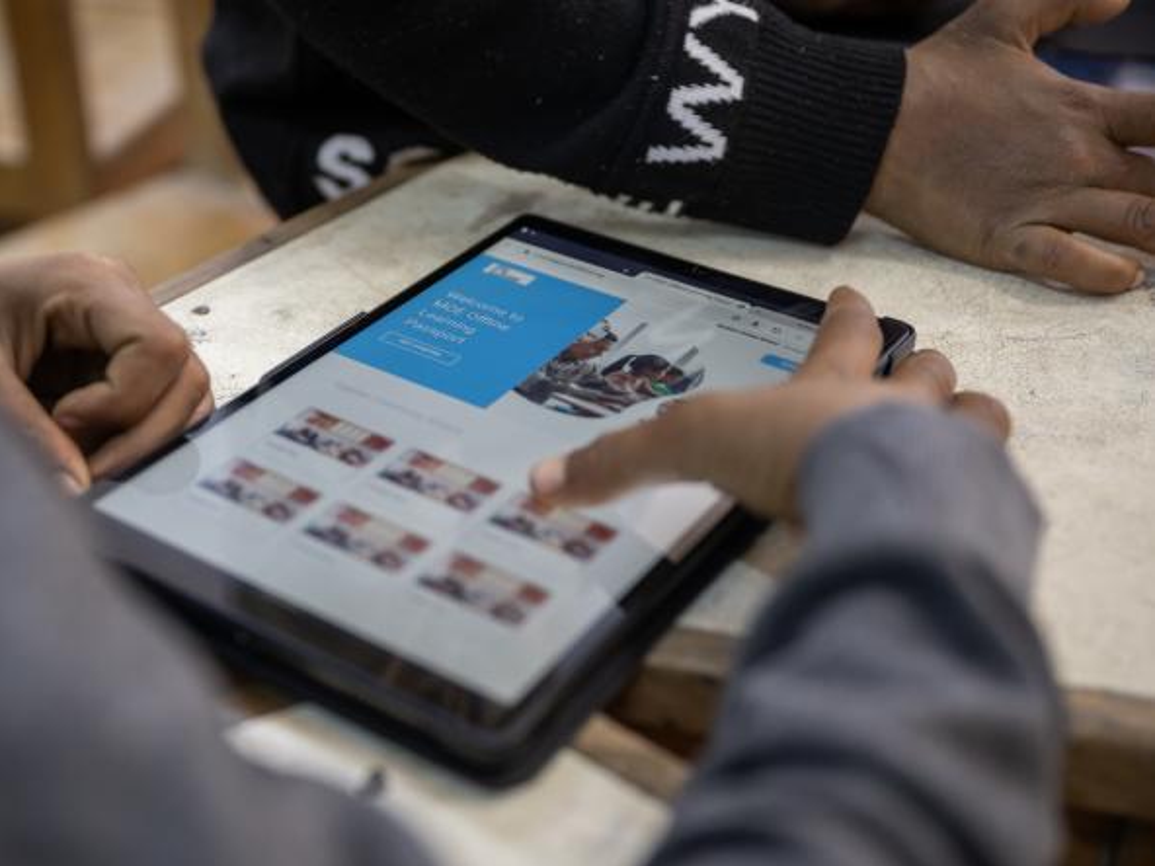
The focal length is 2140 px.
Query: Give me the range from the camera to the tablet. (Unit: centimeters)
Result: 62.3 centimeters
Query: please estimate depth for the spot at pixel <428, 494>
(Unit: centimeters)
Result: 62.4 centimeters
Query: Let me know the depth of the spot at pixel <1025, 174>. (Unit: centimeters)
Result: 79.1 centimeters
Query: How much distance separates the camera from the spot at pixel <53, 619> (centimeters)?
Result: 44.4 centimeters
